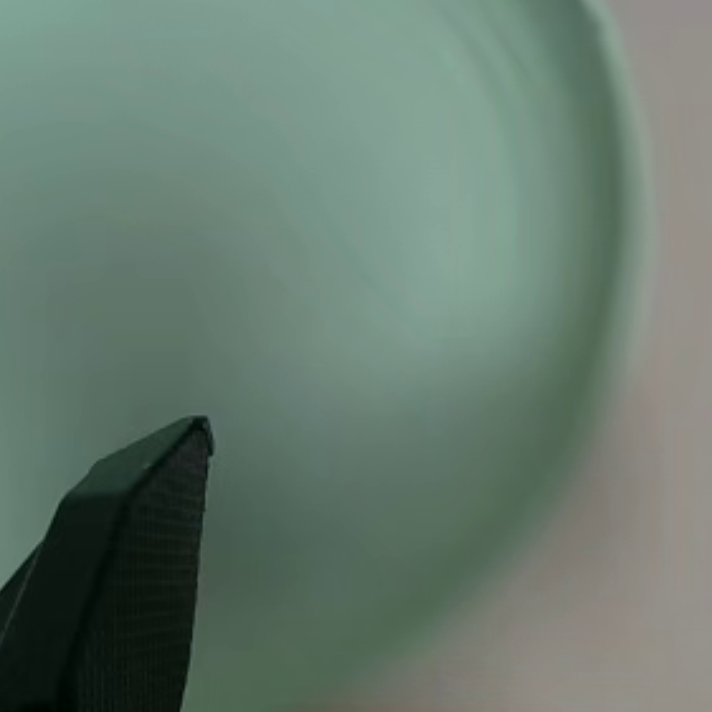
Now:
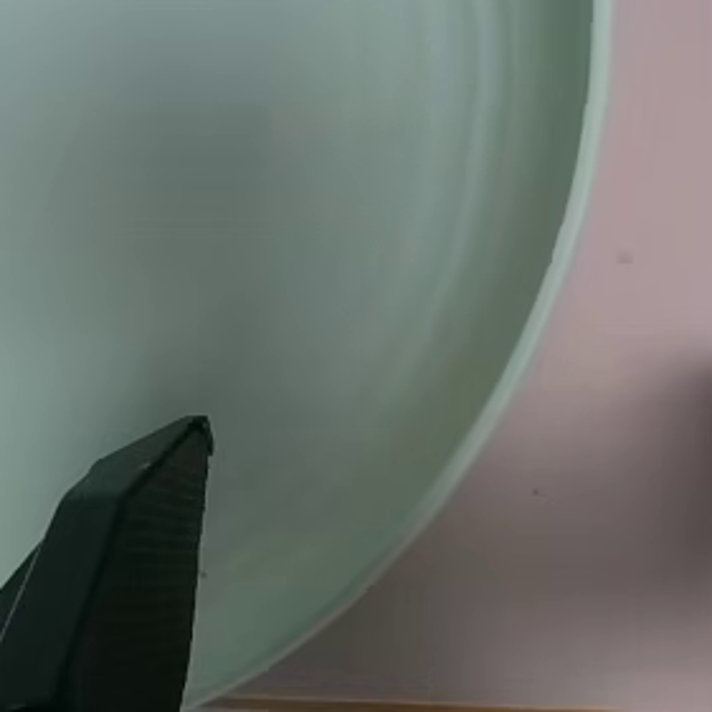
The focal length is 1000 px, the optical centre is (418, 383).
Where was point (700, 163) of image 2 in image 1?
[689, 332]
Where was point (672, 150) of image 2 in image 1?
[670, 321]
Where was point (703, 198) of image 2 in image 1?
[690, 357]
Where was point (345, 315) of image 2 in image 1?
[422, 424]
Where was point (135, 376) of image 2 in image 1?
[251, 460]
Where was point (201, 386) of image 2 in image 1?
[305, 471]
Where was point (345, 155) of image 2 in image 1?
[428, 306]
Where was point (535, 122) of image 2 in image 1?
[573, 294]
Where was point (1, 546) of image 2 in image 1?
hidden
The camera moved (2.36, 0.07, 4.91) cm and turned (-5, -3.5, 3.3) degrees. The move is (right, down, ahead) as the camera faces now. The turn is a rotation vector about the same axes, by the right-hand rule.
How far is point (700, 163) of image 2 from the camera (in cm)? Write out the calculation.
Match in image 1: (689, 332)
Lens distortion: small
With the camera's turn undone = (689, 332) rotated by (5, 3.5, -3.3) degrees = (753, 224)
Parallax in y = 224 - 163 = 61 px
Pixels from centre = 224 - 383 = -159 px
Depth = (focal length * move down - pixels from centre * move ahead) / parallax = (1000 * 0.07 - (-159) * 4.91) / 61 = (70 - (-780.69)) / 61 = 850.69 / 61 = 13.9 cm
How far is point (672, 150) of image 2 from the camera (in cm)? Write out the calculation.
Match in image 1: (670, 321)
Lens distortion: small
With the camera's turn undone = (670, 321) rotated by (5, 3.5, -3.3) degrees = (732, 214)
Parallax in y = 214 - 150 = 64 px
Pixels from centre = 214 - 383 = -169 px
Depth = (focal length * move down - pixels from centre * move ahead) / parallax = (1000 * 0.07 - (-169) * 4.91) / 64 = (70 - (-829.79)) / 64 = 899.79 / 64 = 14.1 cm
